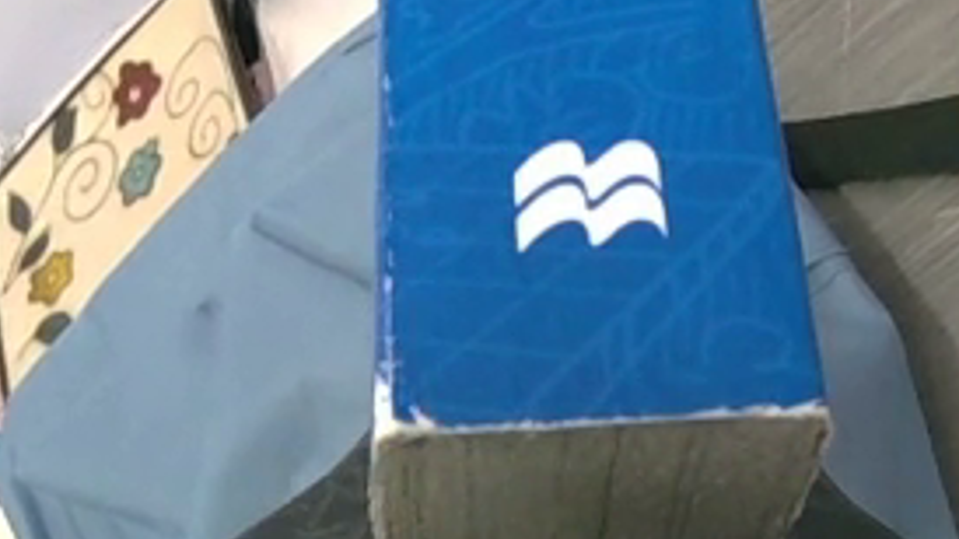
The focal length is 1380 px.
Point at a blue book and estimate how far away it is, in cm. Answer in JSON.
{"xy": [600, 428], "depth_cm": 6.7}
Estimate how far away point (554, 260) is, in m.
0.071
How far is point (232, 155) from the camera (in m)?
0.549
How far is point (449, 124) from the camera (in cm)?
7.5
